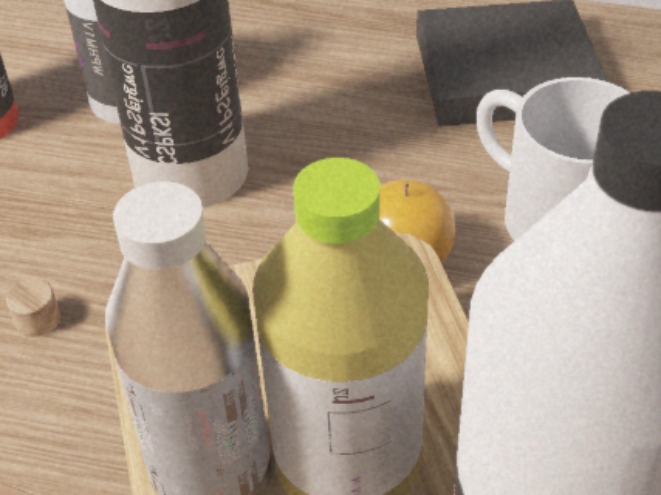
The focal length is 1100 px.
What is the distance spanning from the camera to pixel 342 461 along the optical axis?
0.446 m

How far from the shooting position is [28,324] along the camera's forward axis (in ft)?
2.073

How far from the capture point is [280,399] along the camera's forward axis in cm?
43.4

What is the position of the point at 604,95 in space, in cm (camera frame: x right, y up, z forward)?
(16.5, 9.2, 65.8)

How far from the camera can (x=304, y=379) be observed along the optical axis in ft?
1.350

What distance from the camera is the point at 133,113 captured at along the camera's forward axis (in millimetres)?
661

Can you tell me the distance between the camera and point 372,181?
1.256ft

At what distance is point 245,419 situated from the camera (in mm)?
440

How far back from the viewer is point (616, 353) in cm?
29.5

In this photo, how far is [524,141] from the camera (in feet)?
2.052
